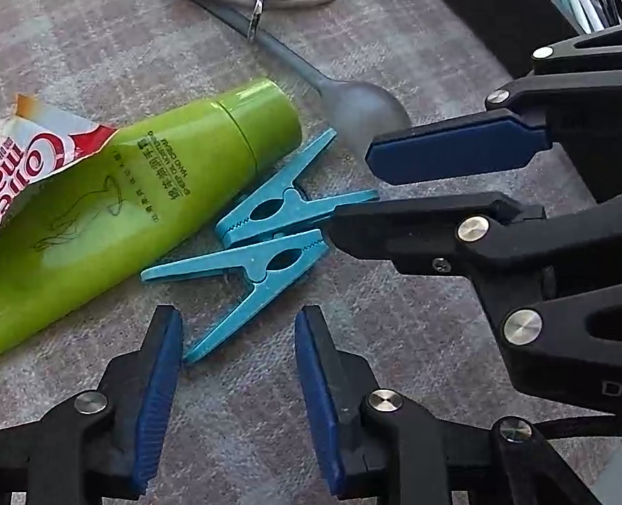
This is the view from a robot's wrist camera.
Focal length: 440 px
- pixel 81,134 depth: 4.3 inches
- pixel 554,62 depth: 4.4 inches
- viewer distance to pixel 469,464: 2.8 inches
- estimated 3D distance, pixel 554,62 to pixel 81,134: 5.7 inches
- foreground pick, pixel 362,431 vs pixel 328,221: pixel 362,431
- pixel 534,140 distance from viewpoint: 4.2 inches
